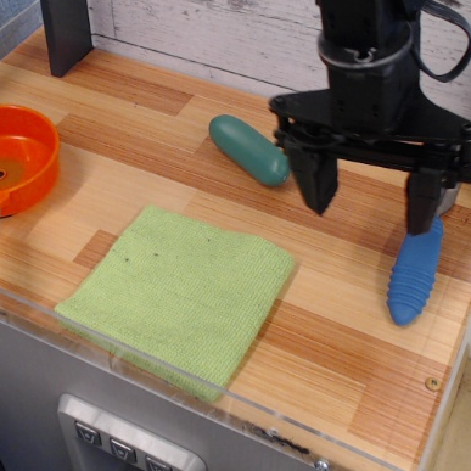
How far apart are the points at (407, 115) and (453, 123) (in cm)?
2.2
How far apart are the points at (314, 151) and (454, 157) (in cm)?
7.0
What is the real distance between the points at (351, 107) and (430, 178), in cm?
5.0
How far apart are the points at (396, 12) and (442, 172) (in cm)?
7.9
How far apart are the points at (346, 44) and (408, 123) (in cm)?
5.4
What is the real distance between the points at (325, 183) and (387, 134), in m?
0.067
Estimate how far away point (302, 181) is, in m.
0.391
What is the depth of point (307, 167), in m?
0.380
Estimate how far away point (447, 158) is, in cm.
34.2
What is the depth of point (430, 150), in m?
0.354
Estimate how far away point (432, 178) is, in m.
0.343
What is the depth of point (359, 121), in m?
0.343
